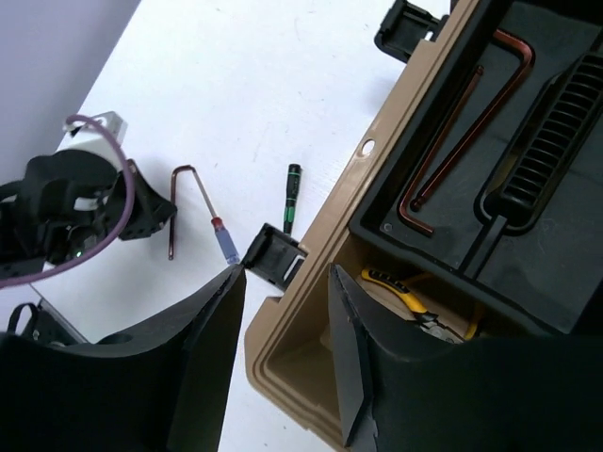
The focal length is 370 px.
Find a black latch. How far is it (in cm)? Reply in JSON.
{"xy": [275, 258], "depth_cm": 36.6}
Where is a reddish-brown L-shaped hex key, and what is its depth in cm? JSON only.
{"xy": [505, 40], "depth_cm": 32.6}
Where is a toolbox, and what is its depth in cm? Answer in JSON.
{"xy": [472, 201], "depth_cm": 32.2}
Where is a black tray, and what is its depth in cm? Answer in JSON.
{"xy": [541, 275], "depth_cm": 29.7}
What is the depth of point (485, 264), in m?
0.311
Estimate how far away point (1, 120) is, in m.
0.621
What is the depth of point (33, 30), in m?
0.594
